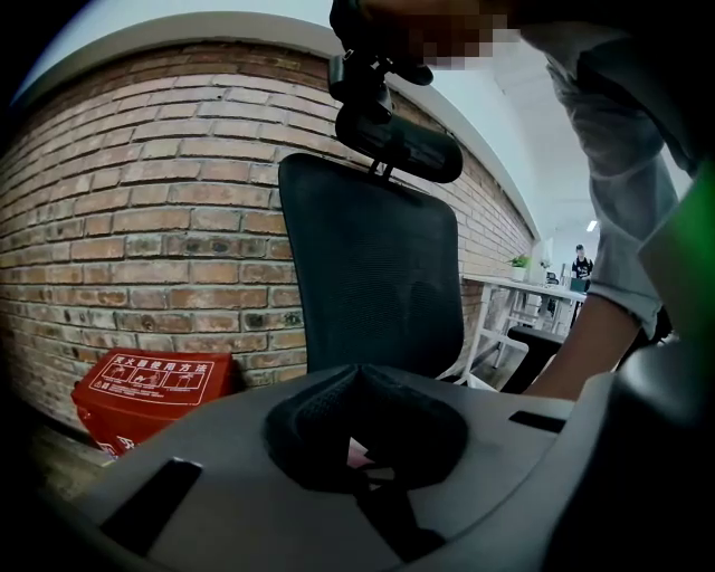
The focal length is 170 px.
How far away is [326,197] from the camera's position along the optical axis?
0.310 metres

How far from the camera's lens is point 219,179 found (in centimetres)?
29.9

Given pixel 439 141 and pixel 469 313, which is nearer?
pixel 439 141

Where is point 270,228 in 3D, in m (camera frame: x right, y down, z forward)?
(-0.226, -0.131, 0.377)

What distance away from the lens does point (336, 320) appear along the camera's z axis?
315mm

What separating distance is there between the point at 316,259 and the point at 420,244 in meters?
0.272

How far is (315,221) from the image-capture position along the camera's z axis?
300mm

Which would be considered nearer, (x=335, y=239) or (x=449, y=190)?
(x=335, y=239)

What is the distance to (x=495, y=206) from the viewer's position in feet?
3.354

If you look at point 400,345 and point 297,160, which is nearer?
point 297,160

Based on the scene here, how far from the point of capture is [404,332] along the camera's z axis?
0.389m

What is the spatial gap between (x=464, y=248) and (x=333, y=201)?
80.3 cm

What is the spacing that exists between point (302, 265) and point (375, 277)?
0.152 m

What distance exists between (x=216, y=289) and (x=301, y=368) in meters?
0.331

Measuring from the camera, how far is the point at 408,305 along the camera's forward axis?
39.2 centimetres

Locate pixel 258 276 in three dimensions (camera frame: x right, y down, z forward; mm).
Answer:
(-261, -12, 385)

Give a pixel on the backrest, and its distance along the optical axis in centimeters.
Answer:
(374, 279), 35.1 centimeters

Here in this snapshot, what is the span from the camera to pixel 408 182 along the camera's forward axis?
55.2cm
